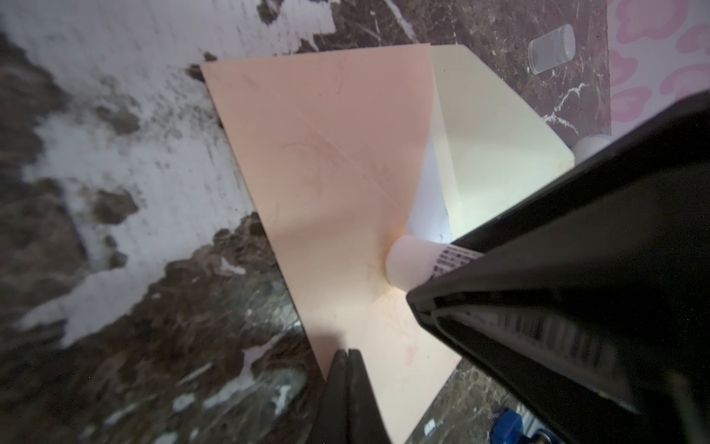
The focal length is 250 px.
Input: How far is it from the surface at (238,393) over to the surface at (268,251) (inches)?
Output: Straight line: 1.6 inches.
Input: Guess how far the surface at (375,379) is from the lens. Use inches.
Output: The camera is 4.2 inches from the surface at (375,379).
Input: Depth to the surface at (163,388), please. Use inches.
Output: 2.6 inches from the camera.
